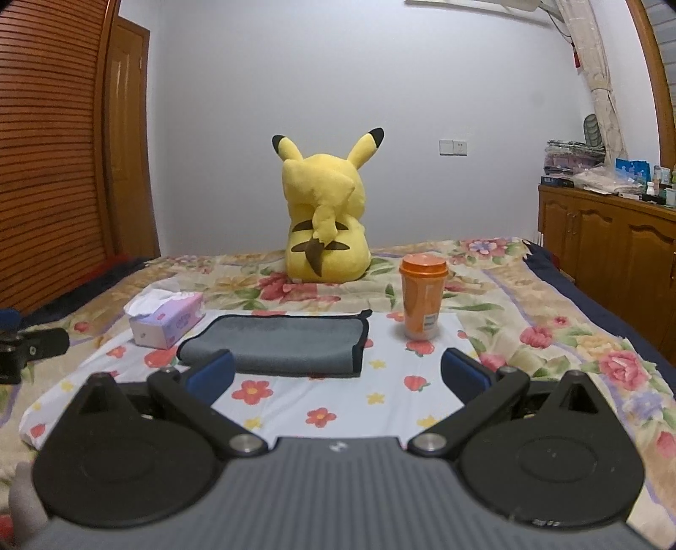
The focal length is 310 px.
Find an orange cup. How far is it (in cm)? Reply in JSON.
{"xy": [423, 272], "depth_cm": 47.4}
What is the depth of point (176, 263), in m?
1.049
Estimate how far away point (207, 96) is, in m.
1.626
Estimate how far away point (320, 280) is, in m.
0.834
